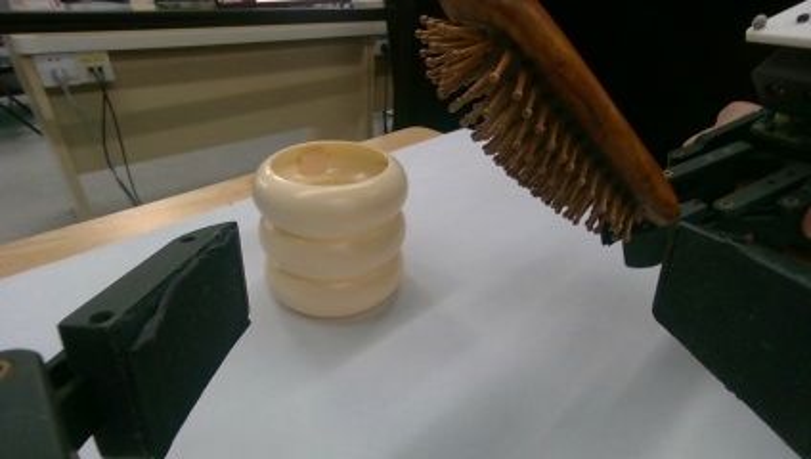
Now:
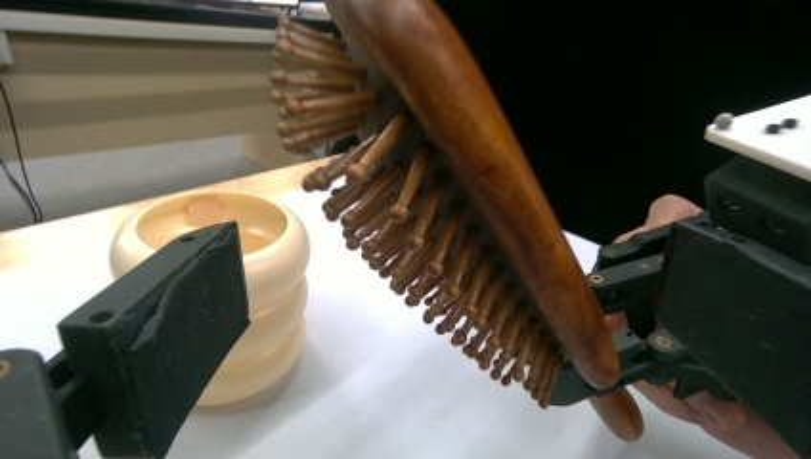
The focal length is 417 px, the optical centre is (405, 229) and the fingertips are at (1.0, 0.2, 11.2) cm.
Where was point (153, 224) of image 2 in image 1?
[280, 169]
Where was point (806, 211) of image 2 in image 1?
out of view
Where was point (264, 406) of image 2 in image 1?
[375, 320]
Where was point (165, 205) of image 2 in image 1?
[284, 155]
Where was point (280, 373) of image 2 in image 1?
[385, 294]
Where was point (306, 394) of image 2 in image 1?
[409, 312]
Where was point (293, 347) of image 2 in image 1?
[395, 272]
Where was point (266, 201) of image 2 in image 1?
[368, 148]
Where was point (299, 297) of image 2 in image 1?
[399, 229]
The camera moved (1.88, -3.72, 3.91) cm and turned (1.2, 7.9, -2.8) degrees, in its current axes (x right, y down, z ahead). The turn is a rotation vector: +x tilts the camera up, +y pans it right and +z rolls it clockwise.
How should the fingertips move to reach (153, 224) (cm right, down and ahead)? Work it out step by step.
Match in image 1: (280, 169)
Lens distortion: small
Without the rotation = (280, 169) rotated by (-1.2, -7.9, 2.8) degrees = (218, 167)
Shift in x = 218 - 153 = 65 px
Pixels from centre = 218 - 405 = -187 px
Depth = (focal length * move right - pixels from centre * move ahead) / shift = (417 * 1.88 - (-187) * 3.91) / 65 = (783.96 - (-731.17)) / 65 = 1515.13 / 65 = 23.3 cm
Right of the camera ~ -14.2 cm
Down from the camera ~ -0.3 cm
Offset = (right, down, depth) - fingertips = (-14.2, -0.3, 23.3) - (1.0, 0.2, 11.2) = (-15.2, -0.5, 12.1) cm
Between the fingers? no
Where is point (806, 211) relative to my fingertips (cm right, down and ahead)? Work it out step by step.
Match in image 1: out of view, so can't triangulate
Depth ~ 13.5 cm
Right of the camera = (x - centre x) * depth / focal length = (806 - 405) * 13.5 / 417 = 13.0 cm
Down from the camera = (y - centre y) * depth / focal length = (211 - 229) * 13.5 / 417 = -0.6 cm
Offset = (right, down, depth) - fingertips = (13.0, -0.6, 13.5) - (1.0, 0.2, 11.2) = (12.0, -0.8, 2.3) cm
Between the fingers? no
